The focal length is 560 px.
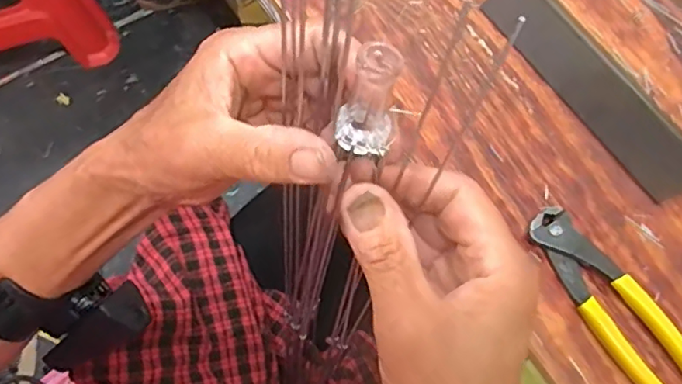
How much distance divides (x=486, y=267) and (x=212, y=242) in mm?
300

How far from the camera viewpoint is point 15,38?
115.3cm

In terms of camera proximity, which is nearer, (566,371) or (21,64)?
(566,371)

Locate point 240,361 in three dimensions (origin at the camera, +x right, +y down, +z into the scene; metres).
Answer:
(-0.081, 0.136, 0.449)

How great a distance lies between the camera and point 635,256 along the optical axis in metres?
0.377

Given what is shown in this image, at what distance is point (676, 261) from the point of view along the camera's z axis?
0.377 meters

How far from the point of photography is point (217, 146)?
0.757 feet

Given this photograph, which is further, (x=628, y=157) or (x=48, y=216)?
(x=628, y=157)

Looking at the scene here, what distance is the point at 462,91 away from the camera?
0.420 meters

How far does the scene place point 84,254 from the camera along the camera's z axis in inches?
12.01

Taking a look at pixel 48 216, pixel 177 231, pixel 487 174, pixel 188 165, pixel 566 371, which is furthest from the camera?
pixel 177 231

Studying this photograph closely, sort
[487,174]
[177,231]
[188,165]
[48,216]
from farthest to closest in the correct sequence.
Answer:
[177,231]
[487,174]
[48,216]
[188,165]

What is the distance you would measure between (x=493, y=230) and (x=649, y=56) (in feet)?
0.953

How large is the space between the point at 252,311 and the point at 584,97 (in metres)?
0.305

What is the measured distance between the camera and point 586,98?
41.0 centimetres

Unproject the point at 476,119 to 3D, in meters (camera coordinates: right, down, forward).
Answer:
(0.098, -0.052, 0.408)

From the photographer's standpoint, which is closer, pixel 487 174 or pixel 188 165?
pixel 188 165

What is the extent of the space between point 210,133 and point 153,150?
3.3 cm

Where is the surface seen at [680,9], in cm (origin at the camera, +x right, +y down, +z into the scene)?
(26.3, -14.1, 44.1)

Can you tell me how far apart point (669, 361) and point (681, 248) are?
77 mm

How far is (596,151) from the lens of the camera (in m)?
0.405

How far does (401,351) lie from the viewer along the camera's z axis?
206 mm

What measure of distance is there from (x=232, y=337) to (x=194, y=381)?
49 millimetres
